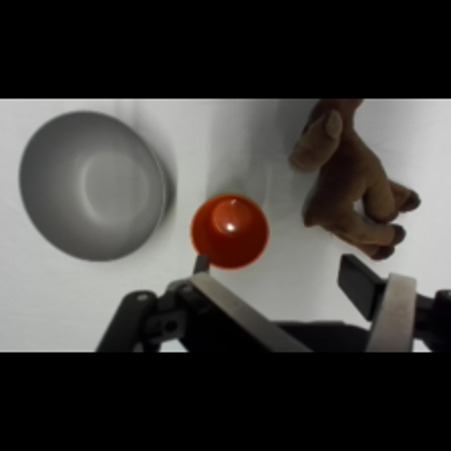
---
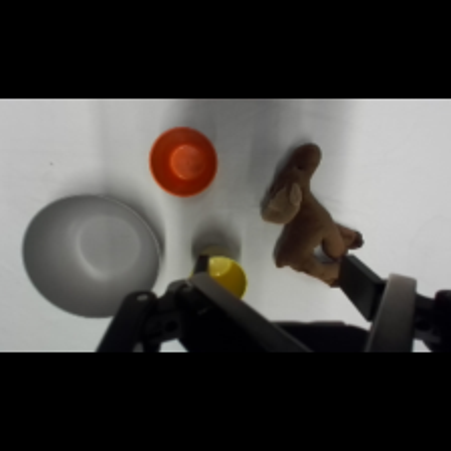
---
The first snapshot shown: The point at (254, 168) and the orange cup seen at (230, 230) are 9.1 centimetres apart.
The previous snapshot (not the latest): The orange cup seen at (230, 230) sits 33.6 centimetres from the camera.
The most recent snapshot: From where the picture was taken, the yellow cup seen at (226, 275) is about 38.9 centimetres away.
